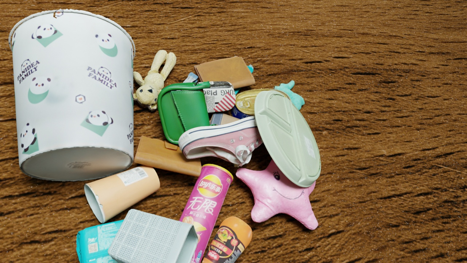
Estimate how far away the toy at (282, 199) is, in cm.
72.1
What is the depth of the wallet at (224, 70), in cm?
86.3
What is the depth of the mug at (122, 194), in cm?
63.9
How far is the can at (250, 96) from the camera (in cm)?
83.3
